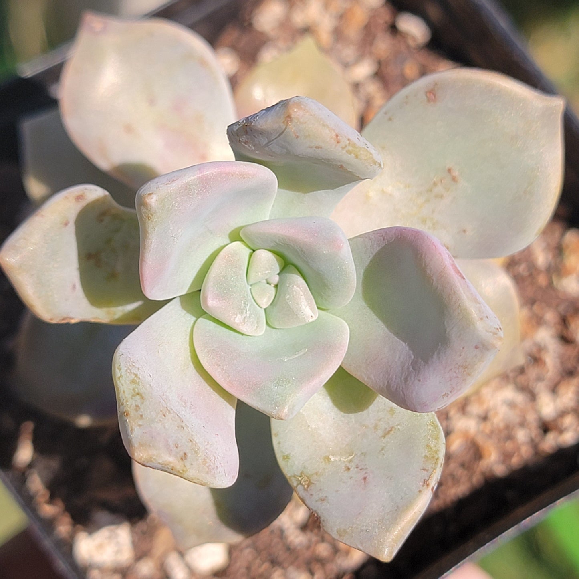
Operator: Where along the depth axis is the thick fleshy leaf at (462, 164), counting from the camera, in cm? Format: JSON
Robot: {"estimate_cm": 8}
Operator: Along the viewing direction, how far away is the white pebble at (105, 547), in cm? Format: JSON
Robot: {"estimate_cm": 11}
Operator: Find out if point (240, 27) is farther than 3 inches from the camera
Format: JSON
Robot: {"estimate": true}
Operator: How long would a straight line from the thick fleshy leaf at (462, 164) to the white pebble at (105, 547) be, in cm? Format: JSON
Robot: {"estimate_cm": 6}
